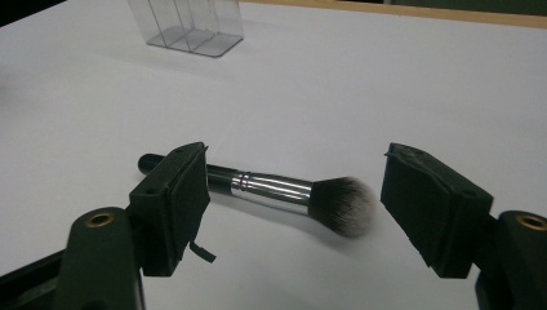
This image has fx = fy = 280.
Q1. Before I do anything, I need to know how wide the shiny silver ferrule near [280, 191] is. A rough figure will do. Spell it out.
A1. two centimetres

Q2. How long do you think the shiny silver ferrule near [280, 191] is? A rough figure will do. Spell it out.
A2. five centimetres

